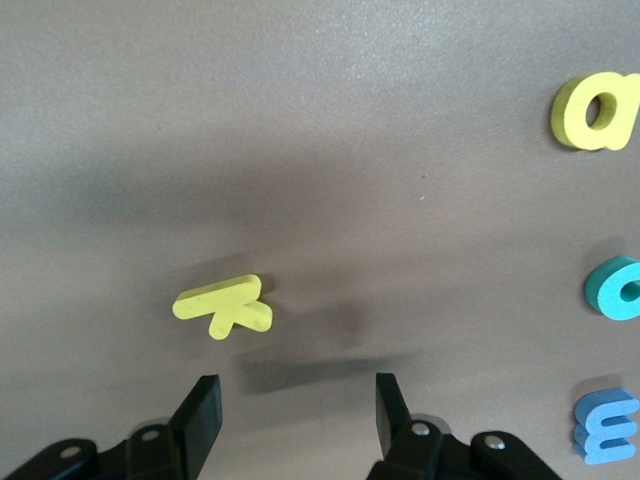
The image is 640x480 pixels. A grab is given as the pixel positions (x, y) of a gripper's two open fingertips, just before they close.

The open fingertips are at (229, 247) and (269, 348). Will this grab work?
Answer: Yes

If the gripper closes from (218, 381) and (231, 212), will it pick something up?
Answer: Yes

